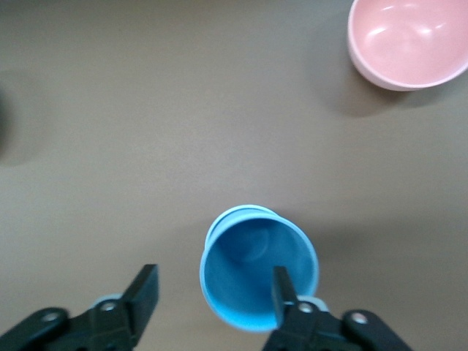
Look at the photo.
**What's the forward offset of the blue cup from the fingertips along the tool axis? Give it in centimetres. A rough figure will do. Tell me briefly.**
Approx. 17 cm.

**Which way is the blue cup from the gripper, left or right? Tell me briefly.**
Right, no doubt.

